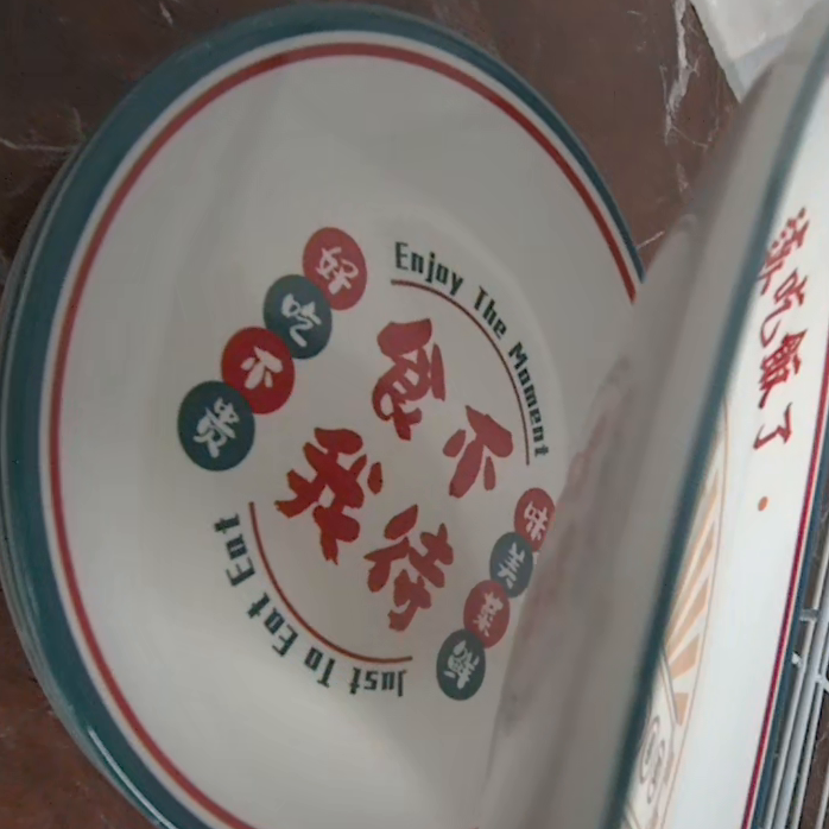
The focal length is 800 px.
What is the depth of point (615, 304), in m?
0.252
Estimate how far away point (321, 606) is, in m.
0.192
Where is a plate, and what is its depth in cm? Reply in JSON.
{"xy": [326, 282], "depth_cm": 19.0}
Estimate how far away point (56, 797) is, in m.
0.174
